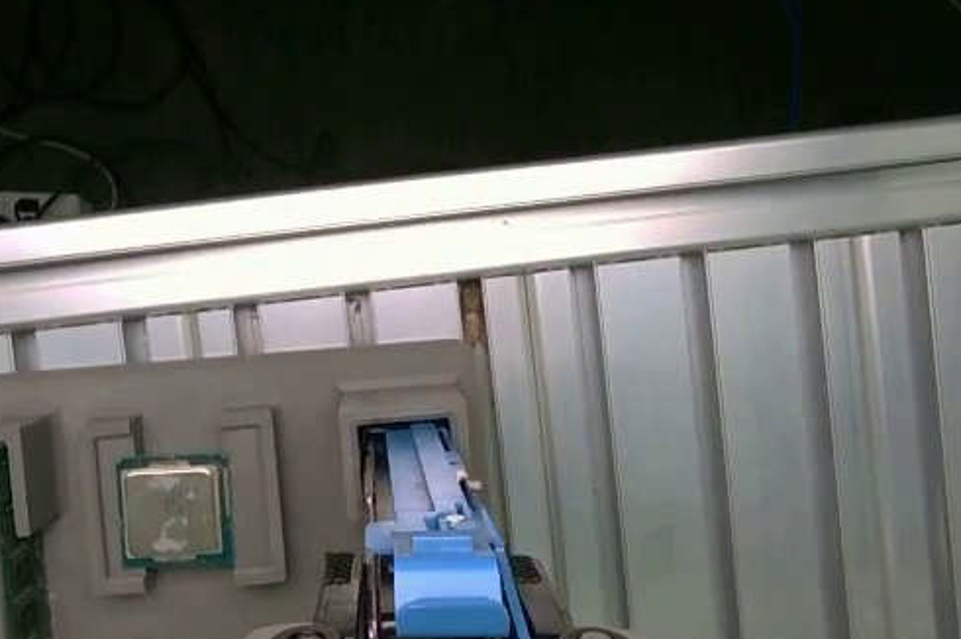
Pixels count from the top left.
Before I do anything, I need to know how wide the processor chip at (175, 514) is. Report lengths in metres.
0.036 m
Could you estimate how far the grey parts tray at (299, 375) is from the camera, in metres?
0.268 m
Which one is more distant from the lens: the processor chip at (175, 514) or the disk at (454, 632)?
the processor chip
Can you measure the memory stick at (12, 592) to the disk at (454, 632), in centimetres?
19.2 cm
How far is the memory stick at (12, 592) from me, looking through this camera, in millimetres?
248 mm
